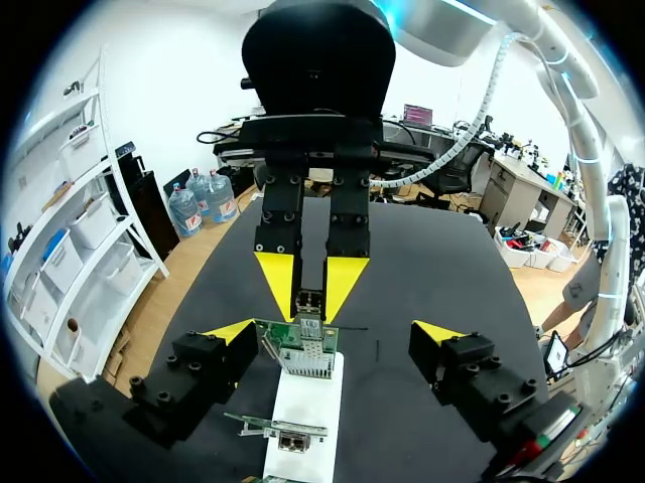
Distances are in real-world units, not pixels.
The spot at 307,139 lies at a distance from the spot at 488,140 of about 2057 mm.
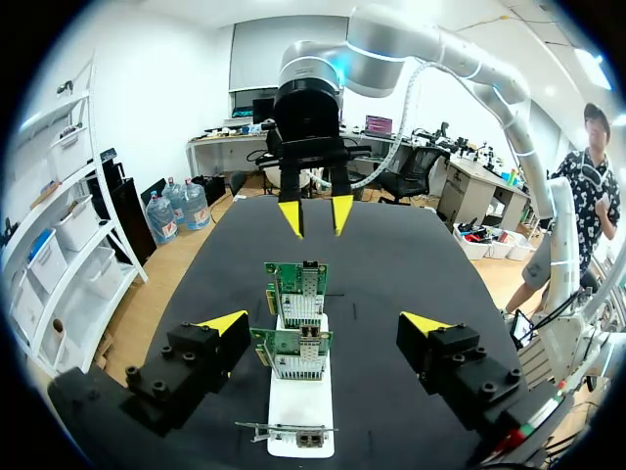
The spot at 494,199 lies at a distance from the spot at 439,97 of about 1607 mm.
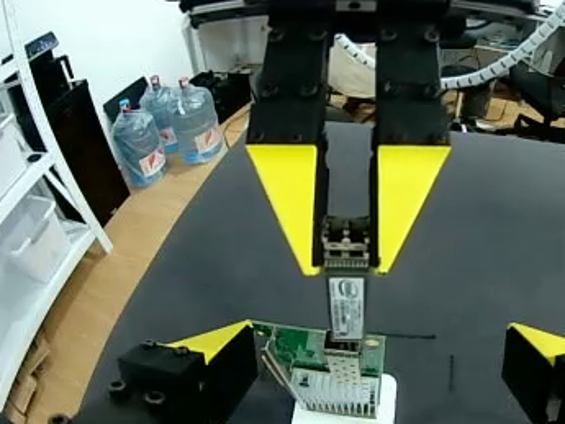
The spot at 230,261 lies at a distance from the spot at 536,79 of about 1714 mm.
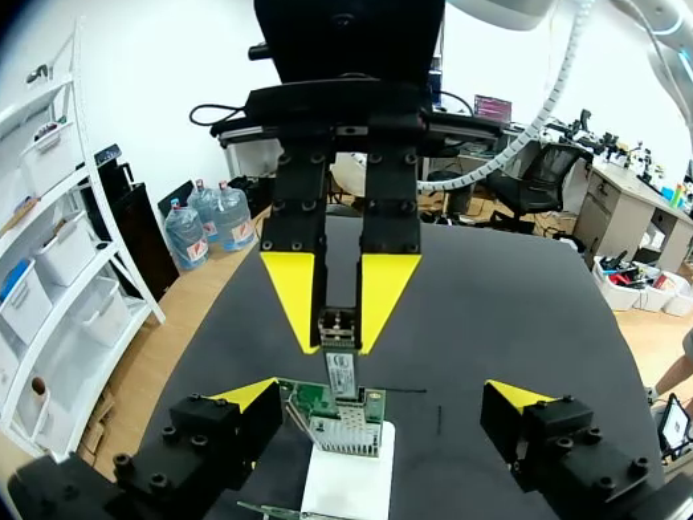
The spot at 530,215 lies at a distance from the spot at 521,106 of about 1108 mm.
